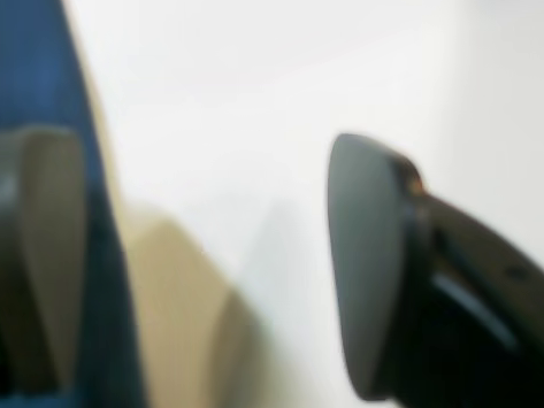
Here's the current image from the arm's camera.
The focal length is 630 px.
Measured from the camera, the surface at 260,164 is 5.3 inches away.
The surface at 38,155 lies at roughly 3.4 inches from the camera.
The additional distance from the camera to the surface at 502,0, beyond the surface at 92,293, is 0.8 inches.
